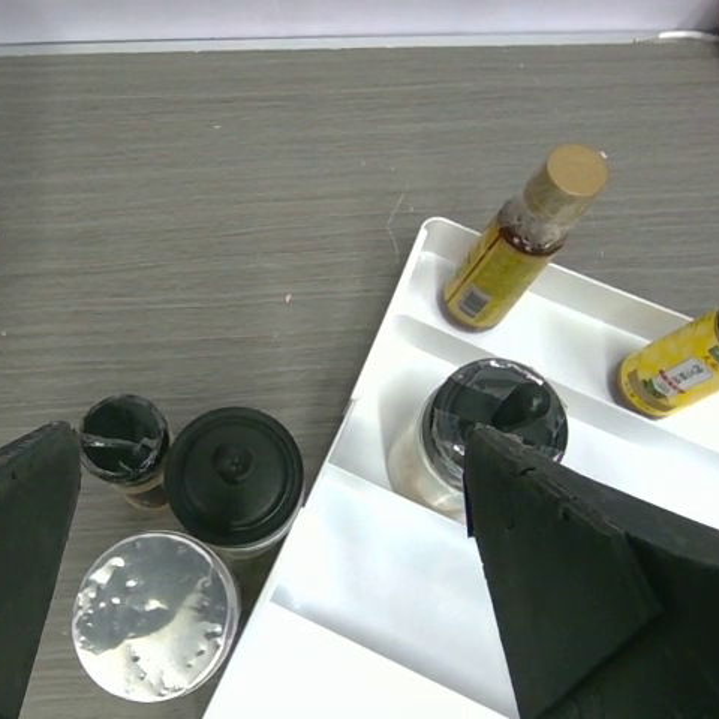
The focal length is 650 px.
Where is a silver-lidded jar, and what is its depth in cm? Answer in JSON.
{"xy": [152, 614], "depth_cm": 22.6}
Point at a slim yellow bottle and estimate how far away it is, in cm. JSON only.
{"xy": [523, 247], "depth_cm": 33.1}
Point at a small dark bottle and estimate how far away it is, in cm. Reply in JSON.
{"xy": [122, 439], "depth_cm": 28.9}
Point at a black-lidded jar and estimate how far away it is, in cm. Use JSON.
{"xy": [235, 474], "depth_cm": 28.0}
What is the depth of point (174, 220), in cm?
44.7
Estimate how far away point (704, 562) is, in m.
0.069
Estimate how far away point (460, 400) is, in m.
0.294
